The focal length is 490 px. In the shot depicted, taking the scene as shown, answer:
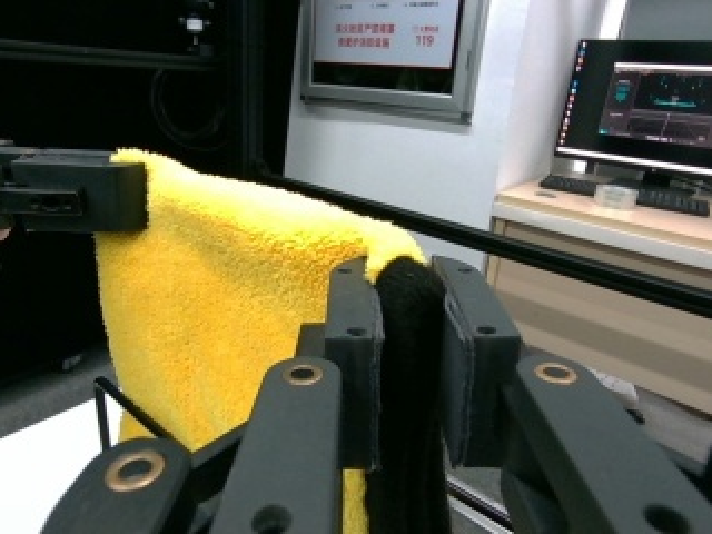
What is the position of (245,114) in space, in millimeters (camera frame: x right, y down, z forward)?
(-326, -453, 1436)

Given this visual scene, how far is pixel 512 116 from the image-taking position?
1.27 m

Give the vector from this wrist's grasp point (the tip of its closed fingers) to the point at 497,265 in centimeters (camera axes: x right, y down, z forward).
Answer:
(40.6, -1.0, 130.5)

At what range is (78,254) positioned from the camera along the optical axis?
154.8 cm

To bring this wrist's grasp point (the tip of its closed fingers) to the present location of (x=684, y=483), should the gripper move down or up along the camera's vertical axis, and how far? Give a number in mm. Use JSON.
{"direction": "down", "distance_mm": 17}

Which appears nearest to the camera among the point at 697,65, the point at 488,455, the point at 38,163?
the point at 488,455

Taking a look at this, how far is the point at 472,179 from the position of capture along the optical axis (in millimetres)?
1359

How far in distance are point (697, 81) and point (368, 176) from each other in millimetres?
969

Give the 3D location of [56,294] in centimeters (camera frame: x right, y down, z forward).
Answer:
(-95.3, 8.9, 154.0)

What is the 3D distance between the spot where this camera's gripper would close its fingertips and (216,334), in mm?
85

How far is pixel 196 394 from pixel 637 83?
163.5 cm

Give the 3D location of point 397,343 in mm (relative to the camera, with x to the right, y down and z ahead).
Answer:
(8, 14, 91)

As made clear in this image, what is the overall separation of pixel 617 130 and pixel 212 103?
1.26 m

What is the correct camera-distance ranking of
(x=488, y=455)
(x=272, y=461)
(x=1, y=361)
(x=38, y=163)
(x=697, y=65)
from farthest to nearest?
(x=1, y=361) > (x=697, y=65) > (x=38, y=163) > (x=488, y=455) > (x=272, y=461)

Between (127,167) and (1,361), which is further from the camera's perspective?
(1,361)

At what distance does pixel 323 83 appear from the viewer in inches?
62.51

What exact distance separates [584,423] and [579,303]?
1363 millimetres

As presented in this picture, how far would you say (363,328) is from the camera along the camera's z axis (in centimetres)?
8.0

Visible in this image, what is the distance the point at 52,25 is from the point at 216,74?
45.4 cm

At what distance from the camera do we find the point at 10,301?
4.717 feet

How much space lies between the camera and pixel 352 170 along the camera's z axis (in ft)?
5.29

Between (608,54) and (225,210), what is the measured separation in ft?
5.39

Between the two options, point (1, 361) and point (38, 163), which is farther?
point (1, 361)

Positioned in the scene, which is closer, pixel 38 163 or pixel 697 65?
pixel 38 163

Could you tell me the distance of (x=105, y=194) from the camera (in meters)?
0.16

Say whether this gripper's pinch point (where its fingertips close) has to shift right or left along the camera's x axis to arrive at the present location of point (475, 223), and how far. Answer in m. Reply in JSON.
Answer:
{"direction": "right", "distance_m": 0.332}

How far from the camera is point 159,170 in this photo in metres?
0.18
